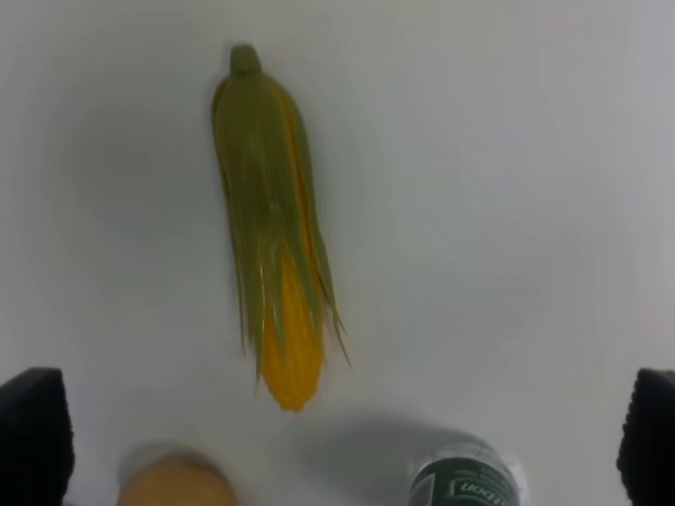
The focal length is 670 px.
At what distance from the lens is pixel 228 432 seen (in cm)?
42.1

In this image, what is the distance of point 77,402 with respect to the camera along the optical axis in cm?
44.3

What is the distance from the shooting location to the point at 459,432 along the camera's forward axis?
1.270 feet

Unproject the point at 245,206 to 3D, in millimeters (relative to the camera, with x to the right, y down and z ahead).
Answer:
(-48, -25, 352)

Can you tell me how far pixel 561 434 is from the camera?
0.374 m

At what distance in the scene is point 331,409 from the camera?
0.402m

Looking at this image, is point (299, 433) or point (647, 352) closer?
point (647, 352)

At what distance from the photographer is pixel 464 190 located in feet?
1.205

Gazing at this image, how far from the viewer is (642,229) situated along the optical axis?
350 mm

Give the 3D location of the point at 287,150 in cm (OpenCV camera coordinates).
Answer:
(-2.6, -5.4, 35.6)

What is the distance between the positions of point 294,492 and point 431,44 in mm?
275

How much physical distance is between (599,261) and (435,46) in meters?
0.143

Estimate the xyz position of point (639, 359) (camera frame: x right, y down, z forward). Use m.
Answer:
(0.159, 0.056, 0.359)

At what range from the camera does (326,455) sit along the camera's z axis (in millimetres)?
408

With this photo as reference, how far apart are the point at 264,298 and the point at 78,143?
6.53 inches

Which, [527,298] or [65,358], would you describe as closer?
[527,298]

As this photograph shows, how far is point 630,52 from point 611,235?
0.092 meters

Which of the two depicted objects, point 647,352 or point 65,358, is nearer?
point 647,352

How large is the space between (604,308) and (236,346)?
21.1 cm

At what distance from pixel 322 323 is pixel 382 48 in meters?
0.154

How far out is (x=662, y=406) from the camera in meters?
0.109
